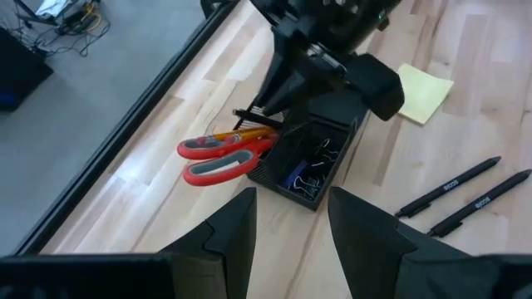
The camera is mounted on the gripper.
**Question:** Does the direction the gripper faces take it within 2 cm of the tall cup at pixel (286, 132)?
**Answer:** No.

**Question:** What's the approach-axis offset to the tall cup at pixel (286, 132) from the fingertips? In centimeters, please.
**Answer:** 21.0 cm.

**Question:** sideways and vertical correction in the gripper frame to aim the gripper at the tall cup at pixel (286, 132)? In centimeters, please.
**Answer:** Right: 1.0 cm, then down: 3.1 cm.

